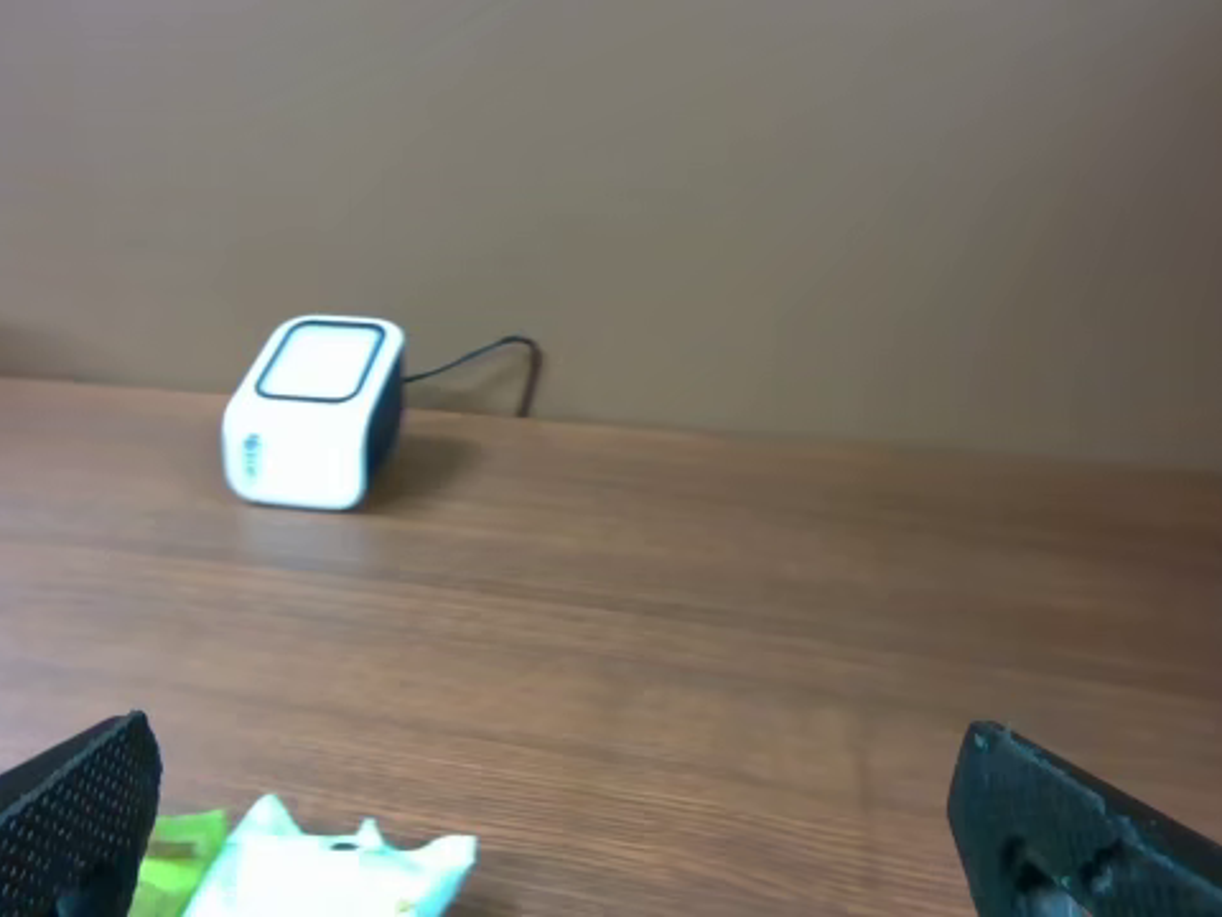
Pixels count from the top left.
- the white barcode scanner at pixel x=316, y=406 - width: 4.2 inches
